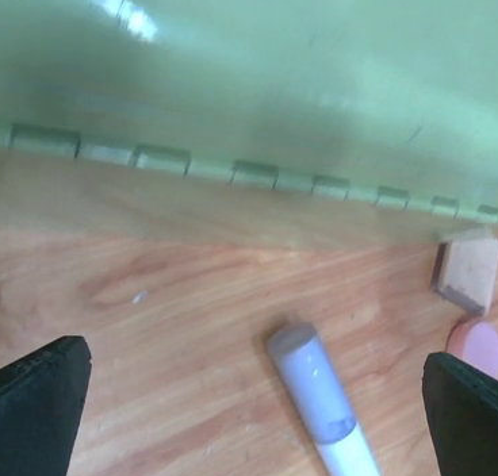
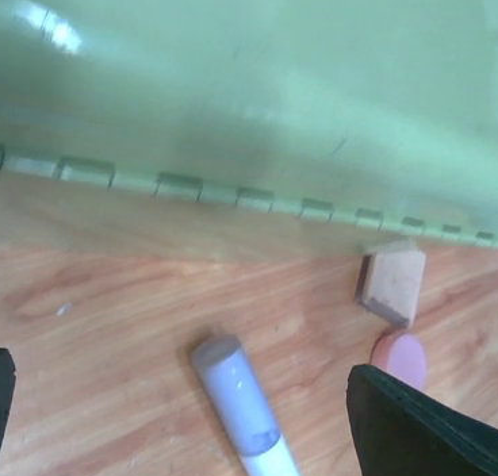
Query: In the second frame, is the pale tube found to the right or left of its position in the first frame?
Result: Left
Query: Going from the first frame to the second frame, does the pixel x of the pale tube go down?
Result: Yes
